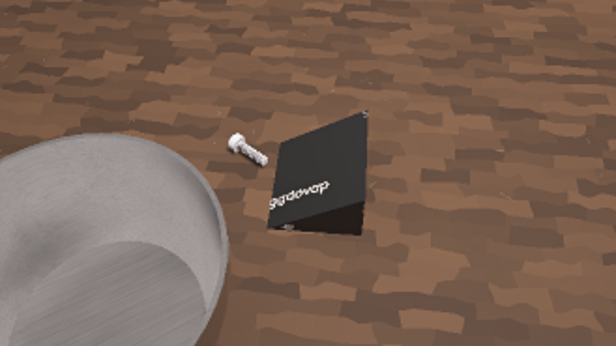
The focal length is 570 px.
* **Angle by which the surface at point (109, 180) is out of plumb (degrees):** 12 deg
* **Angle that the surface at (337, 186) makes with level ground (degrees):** 34 deg
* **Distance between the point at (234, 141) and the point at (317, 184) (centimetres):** 6.8 cm
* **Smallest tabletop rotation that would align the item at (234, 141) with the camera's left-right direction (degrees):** 39 deg
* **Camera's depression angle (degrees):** 54 deg
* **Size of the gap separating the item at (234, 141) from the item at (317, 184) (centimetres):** 0.7 cm
